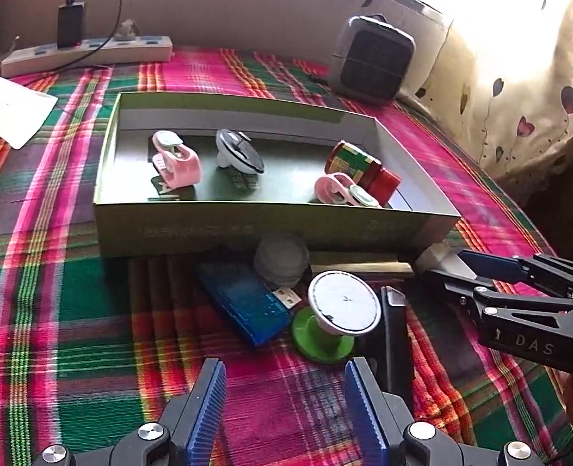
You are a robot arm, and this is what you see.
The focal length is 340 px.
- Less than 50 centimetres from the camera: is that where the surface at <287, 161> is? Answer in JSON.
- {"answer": true}
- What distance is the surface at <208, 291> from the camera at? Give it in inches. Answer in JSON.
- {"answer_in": 6.0}
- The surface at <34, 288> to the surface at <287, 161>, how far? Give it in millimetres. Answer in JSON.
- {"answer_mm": 207}
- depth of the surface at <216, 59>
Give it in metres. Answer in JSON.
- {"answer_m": 0.475}
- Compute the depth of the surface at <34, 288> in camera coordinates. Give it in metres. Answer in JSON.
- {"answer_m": 0.132}
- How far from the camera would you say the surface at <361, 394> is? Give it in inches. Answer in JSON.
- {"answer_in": 3.5}
